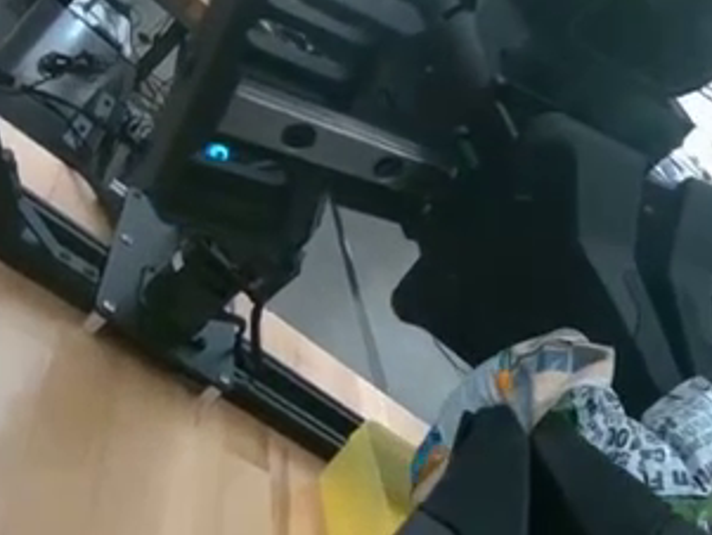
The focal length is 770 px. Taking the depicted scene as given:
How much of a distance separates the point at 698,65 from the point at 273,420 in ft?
1.776

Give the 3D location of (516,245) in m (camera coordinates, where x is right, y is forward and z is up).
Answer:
(0.034, 0.157, 0.005)

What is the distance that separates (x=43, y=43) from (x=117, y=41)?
8.95 inches

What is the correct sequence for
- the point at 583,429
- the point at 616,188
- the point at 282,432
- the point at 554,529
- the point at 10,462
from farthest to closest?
the point at 282,432 > the point at 10,462 > the point at 616,188 > the point at 583,429 > the point at 554,529

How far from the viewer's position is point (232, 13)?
0.430 feet

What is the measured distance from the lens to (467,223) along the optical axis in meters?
0.160

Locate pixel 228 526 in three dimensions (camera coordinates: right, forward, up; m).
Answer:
(-0.087, 0.537, -0.181)

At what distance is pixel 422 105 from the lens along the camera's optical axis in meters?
0.168

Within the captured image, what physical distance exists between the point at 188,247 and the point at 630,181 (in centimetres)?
49.6

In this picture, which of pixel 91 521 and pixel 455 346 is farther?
pixel 91 521

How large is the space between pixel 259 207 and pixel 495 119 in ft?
0.173

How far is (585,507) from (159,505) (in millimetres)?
474

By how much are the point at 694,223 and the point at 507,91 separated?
0.051 metres

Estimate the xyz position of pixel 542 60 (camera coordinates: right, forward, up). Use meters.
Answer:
(0.043, 0.174, 0.047)

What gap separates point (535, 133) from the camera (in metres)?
0.150

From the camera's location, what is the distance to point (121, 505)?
1.571ft

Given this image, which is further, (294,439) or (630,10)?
(294,439)

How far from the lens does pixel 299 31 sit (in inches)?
5.52

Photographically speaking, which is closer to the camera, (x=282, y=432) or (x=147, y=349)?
(x=147, y=349)

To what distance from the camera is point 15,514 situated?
422 millimetres

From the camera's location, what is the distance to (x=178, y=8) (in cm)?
157.6

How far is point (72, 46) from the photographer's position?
104.05 inches

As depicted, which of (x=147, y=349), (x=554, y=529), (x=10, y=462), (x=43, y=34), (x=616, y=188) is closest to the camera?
(x=554, y=529)
